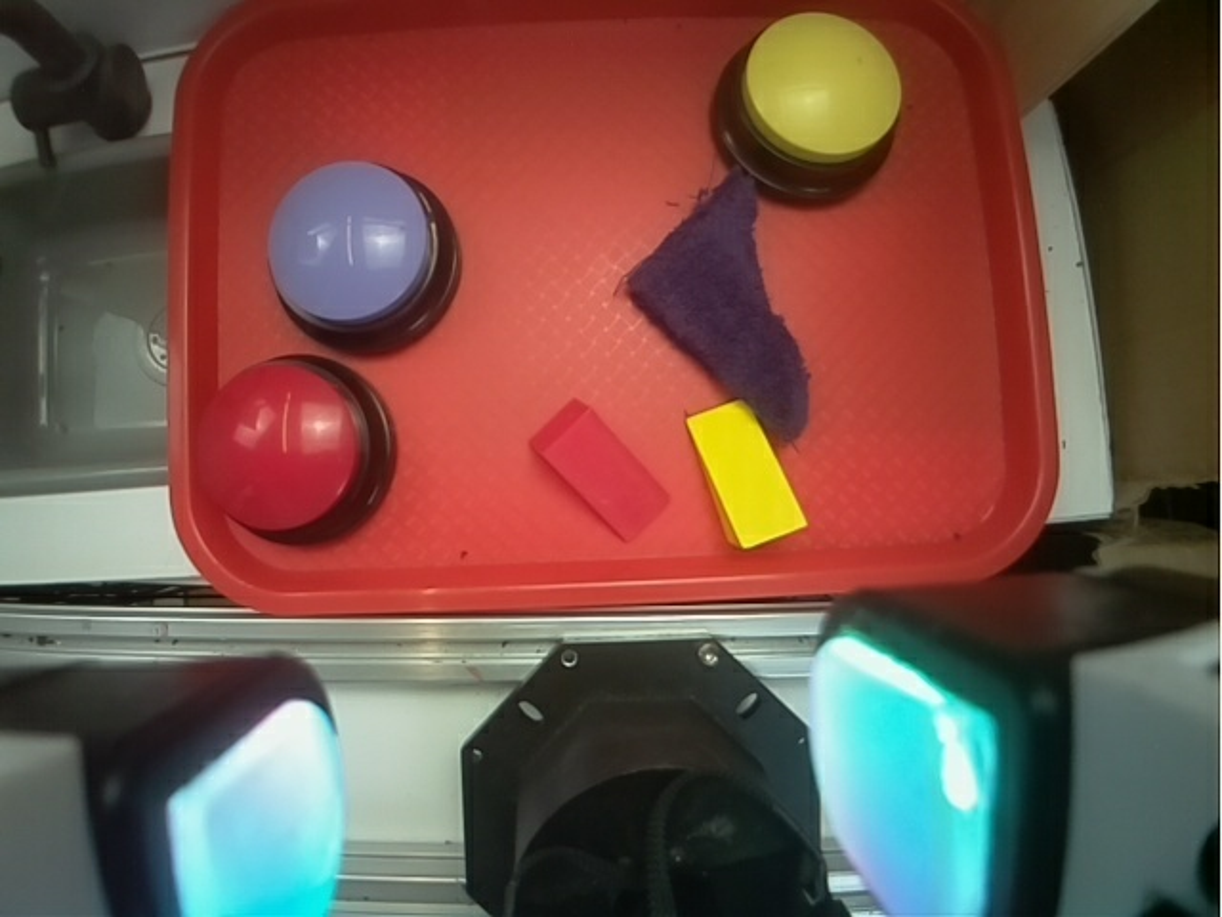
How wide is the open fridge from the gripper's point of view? This photo doesn't show any open fridge.
Do you have the yellow block in sight? Yes
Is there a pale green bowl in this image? No
